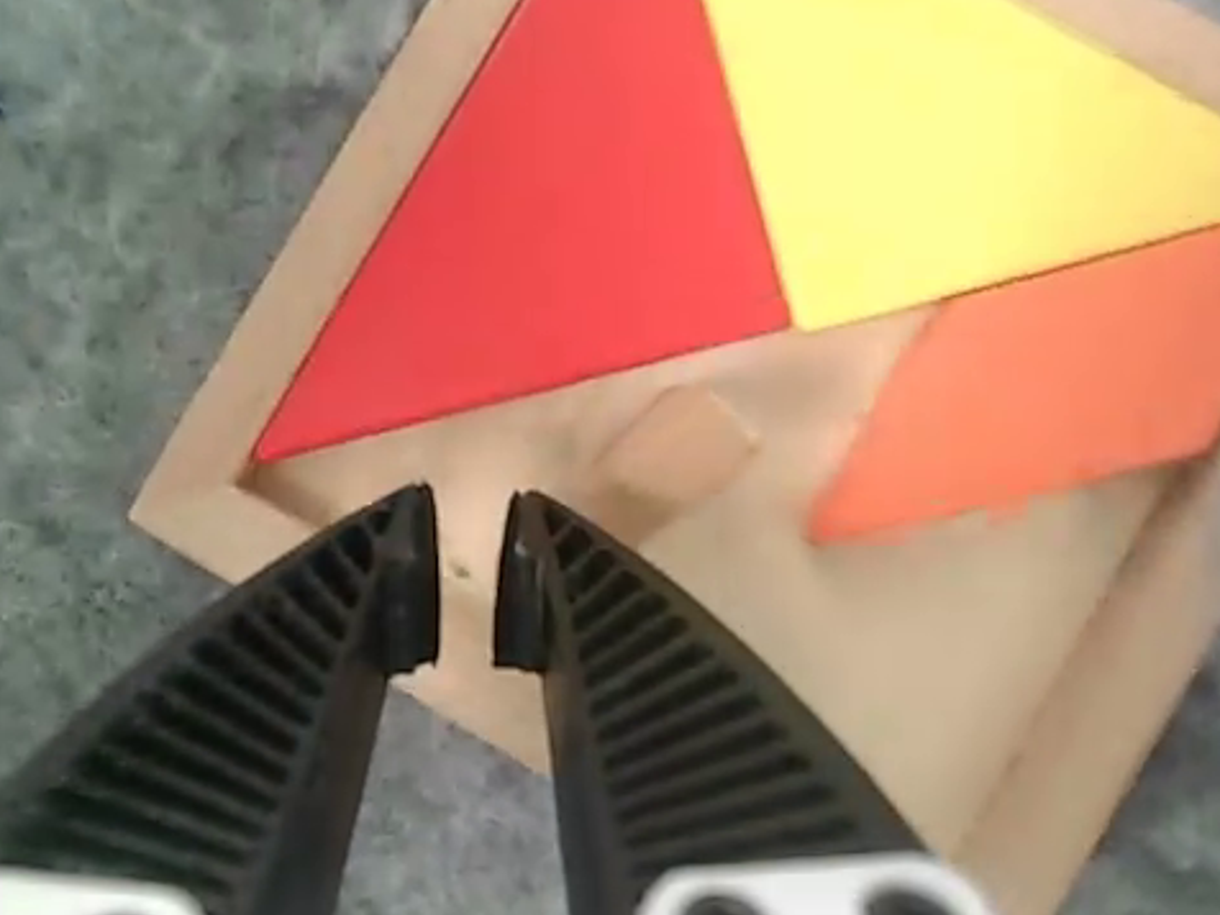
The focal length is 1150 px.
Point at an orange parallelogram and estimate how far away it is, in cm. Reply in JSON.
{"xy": [1075, 378], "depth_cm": 14.3}
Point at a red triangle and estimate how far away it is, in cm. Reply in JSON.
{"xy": [549, 237], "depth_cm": 14.5}
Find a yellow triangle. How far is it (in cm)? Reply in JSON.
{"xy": [934, 114], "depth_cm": 14.5}
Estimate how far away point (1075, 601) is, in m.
0.148
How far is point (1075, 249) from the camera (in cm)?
14.3
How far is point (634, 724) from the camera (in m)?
0.094
